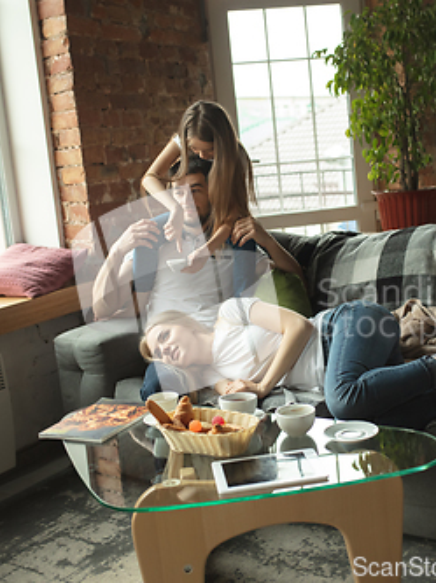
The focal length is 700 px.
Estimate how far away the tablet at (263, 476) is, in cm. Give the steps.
Opposite edges: (214, 480), (329, 465)
Real size ≈ 23.0 cm
Size in pixels = √((329 - 214)² + (480 - 465)²) = 116 px
Depth = focal length × real size / size in pixels = 700 × 23.0 / 116 = 138.8 cm
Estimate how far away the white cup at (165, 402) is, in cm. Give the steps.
Opposite edges: (147, 397), (179, 397)
Real size ≈ 7.7 cm
Size in pixels = 179 - 147 = 32 px
Depth = focal length × real size / size in pixels = 700 × 7.7 / 32 = 168.4 cm
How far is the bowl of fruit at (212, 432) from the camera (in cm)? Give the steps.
Opposite edges: (147, 409), (259, 421)
Real size ≈ 24.5 cm
Size in pixels = √((259 - 147)² + (421 - 409)²) = 113 px
Depth = focal length × real size / size in pixels = 700 × 24.5 / 113 = 151.8 cm
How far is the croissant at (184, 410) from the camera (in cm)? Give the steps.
Opposite edges: (189, 397), (177, 425)
Real size ≈ 6.8 cm
Size in pixels = √((189 - 177)² + (425 - 397)²) = 30 px
Depth = focal length × real size / size in pixels = 700 × 6.8 / 30 = 158.7 cm
